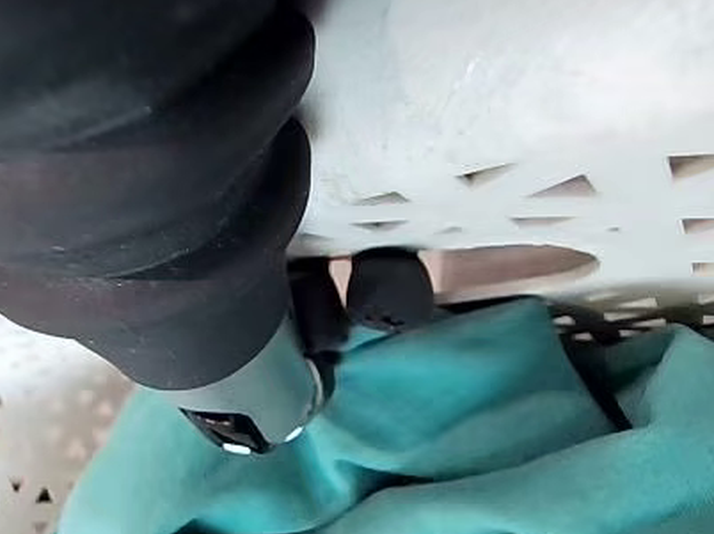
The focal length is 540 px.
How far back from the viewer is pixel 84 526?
110 millimetres

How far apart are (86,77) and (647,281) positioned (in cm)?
9.8

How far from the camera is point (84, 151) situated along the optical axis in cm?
4.6

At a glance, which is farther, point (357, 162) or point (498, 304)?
point (498, 304)

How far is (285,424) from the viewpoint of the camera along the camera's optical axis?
0.090 meters

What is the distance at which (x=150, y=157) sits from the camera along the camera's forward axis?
48mm

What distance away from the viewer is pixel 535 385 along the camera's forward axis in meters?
0.115

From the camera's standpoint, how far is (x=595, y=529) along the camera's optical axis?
0.093 metres

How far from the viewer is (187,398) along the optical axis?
2.96 inches

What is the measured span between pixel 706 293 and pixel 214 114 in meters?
0.100

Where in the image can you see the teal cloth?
[608, 497]

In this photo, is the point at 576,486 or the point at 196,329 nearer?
the point at 196,329

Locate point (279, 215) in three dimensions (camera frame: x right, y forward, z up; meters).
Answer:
(-0.009, 0.061, 0.006)

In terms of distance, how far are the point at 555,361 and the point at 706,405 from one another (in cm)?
2.9

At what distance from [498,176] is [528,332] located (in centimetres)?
6.0

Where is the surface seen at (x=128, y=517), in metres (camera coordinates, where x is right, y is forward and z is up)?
(-0.046, 0.107, -0.050)

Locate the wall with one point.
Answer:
[608, 55]

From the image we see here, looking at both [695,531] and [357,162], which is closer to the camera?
[357,162]

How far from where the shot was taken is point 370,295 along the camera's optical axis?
100mm
